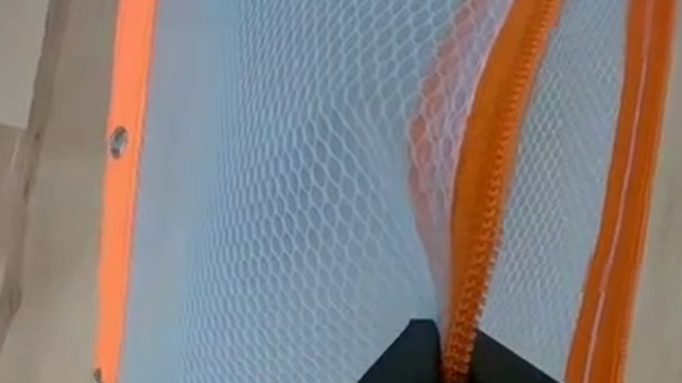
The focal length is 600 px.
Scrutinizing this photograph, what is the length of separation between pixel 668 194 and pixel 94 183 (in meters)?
0.307

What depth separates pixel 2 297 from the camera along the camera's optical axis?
30.1 cm

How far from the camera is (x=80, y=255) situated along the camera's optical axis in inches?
11.95

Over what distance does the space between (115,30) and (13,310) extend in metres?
0.146

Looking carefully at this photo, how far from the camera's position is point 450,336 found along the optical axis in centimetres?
9.3

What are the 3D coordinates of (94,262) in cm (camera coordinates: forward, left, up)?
(30.4, 12.1, -3.6)

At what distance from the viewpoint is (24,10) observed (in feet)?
0.988

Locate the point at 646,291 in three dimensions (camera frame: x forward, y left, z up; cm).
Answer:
(32.6, -17.6, -5.8)

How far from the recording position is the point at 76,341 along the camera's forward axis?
304 millimetres

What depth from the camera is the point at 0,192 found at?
0.301 meters

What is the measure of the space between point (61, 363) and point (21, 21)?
6.56 inches

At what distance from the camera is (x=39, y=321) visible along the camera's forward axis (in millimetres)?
303

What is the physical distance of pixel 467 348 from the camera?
8.6cm

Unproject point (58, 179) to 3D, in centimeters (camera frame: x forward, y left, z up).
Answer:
(30.3, 13.7, 0.5)

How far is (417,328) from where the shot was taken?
9.8 centimetres
